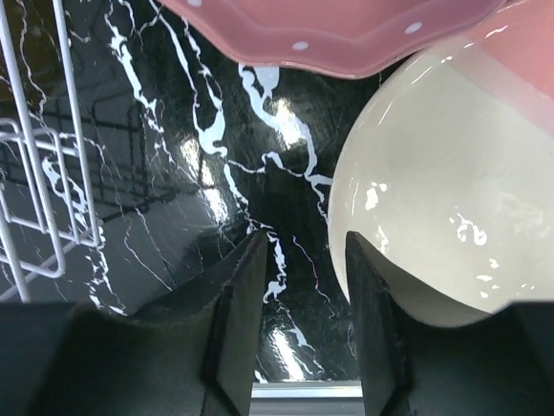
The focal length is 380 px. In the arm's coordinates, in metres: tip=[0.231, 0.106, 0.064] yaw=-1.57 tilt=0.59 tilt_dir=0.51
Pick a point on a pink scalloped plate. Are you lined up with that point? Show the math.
Pink scalloped plate: pixel (340, 16)
Going straight down, the gripper lands at: (333, 198)
Error right in the picture ≈ 0.002 m
Error up in the picture ≈ 0.084 m
Picture right, in the arm's axes = (cos(yaw), sin(yaw)) = (cos(-1.57), sin(-1.57)) = (0.001, -1.000)
Picture up, in the arm's axes = (-sin(yaw), cos(yaw)) = (1.000, 0.001)
Move = error right * picture right + error up * picture up = 0.002 * (0.001, -1.000) + 0.084 * (1.000, 0.001) = (0.084, -0.002) m
Goal = tip + move = (0.231, 0.106) + (0.084, -0.002) = (0.315, 0.104) m
Length of the move = sqrt(0.084^2 + (-0.002)^2) = 0.084 m
Lined up (within 0.02 m)? 0.084 >= 0.02, so no
